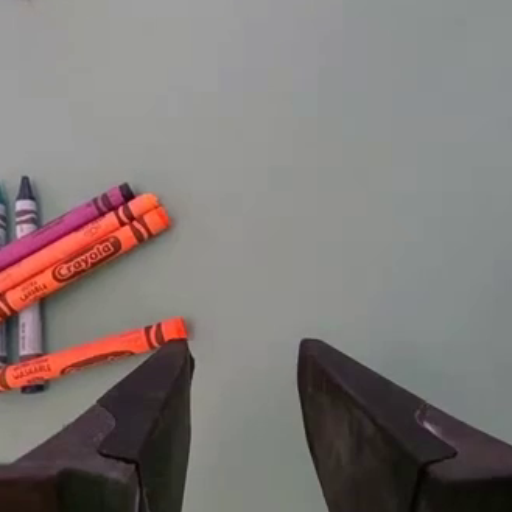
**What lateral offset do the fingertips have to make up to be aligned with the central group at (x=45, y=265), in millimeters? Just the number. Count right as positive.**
-68

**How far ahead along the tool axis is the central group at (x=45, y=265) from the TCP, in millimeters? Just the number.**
85

